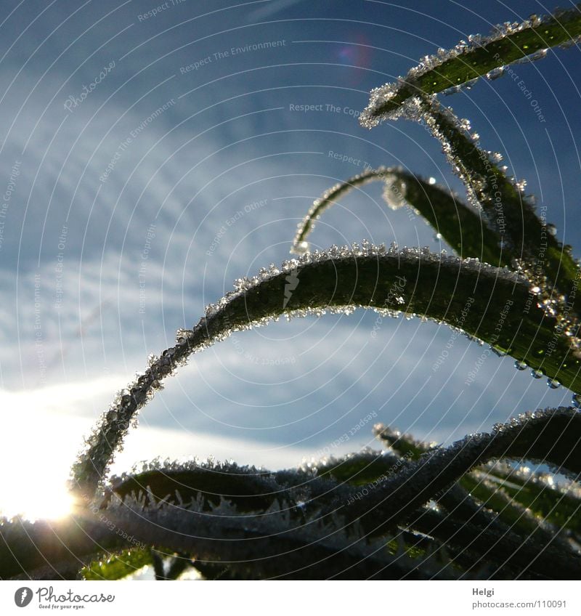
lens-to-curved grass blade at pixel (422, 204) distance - 3 inches.
